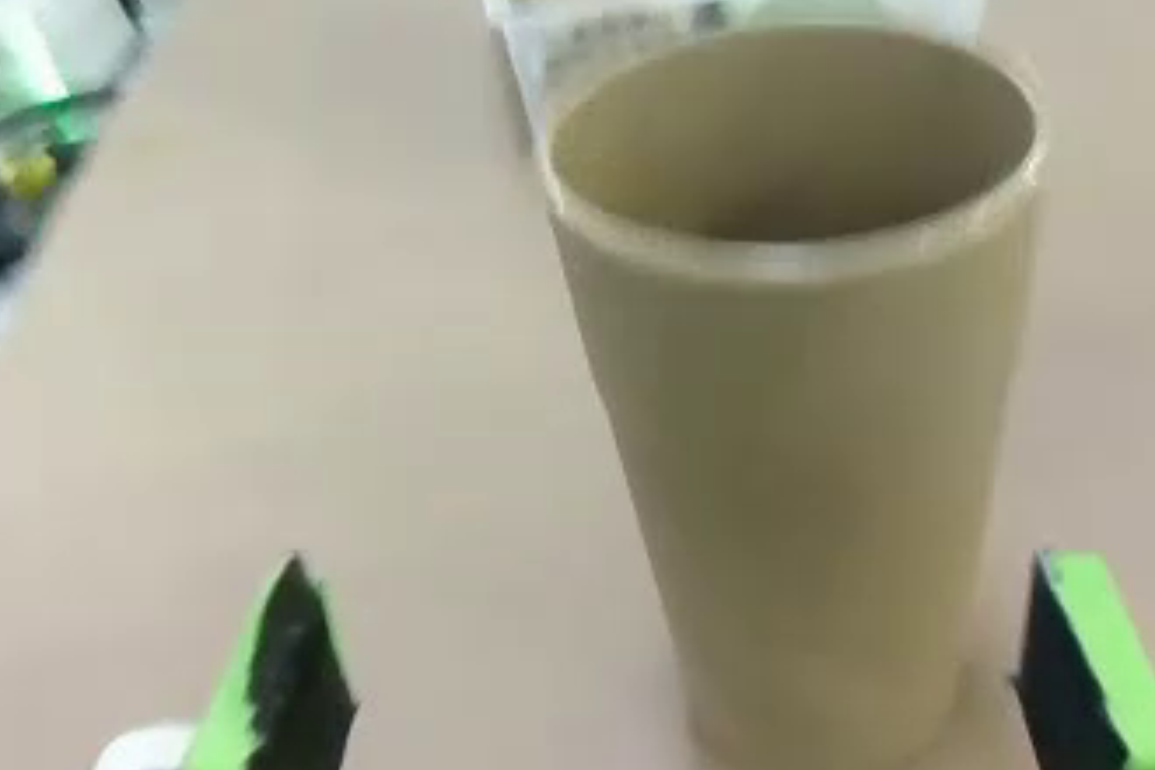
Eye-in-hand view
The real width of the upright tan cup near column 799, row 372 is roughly 7.1 cm.
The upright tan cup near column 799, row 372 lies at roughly 18.5 cm from the camera.
